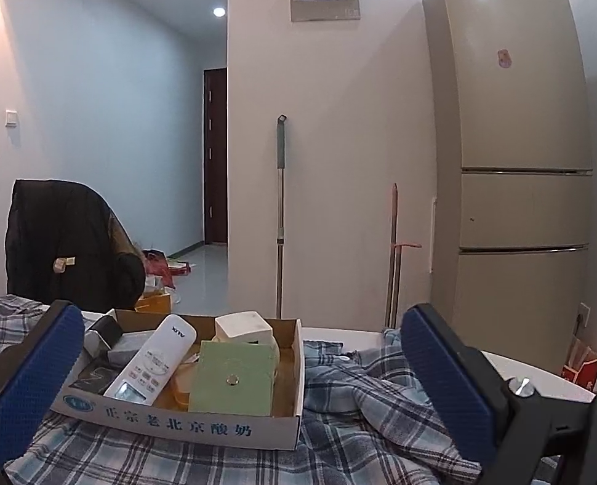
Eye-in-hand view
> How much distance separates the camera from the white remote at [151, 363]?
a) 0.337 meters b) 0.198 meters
a) 0.337 meters
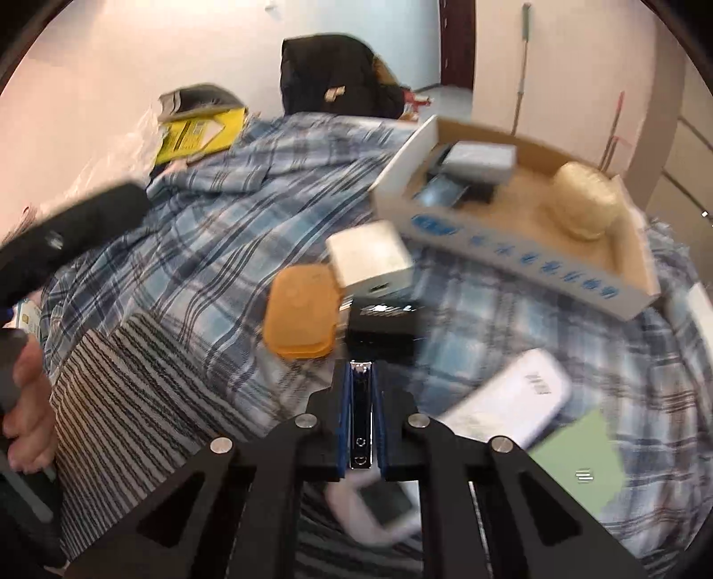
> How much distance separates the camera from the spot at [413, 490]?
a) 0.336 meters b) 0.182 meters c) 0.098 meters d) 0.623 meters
c) 0.098 meters
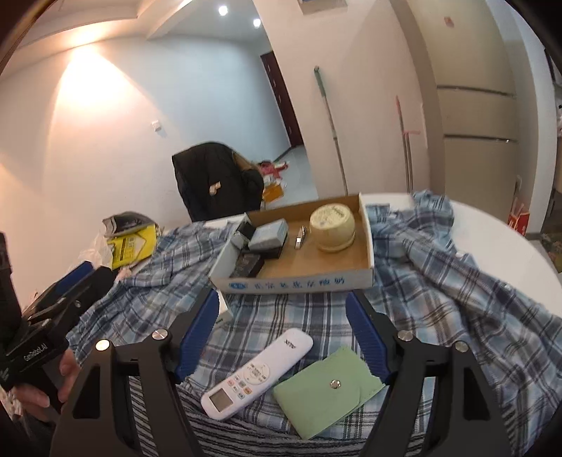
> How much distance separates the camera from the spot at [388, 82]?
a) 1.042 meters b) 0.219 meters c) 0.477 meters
a) 1.042 meters
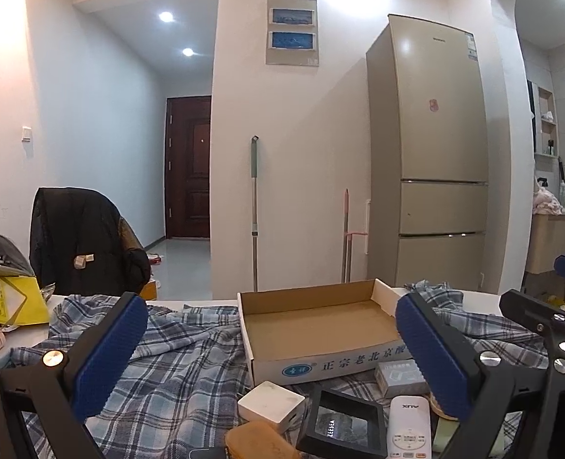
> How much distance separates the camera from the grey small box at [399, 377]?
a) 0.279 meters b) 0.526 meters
a) 0.279 meters
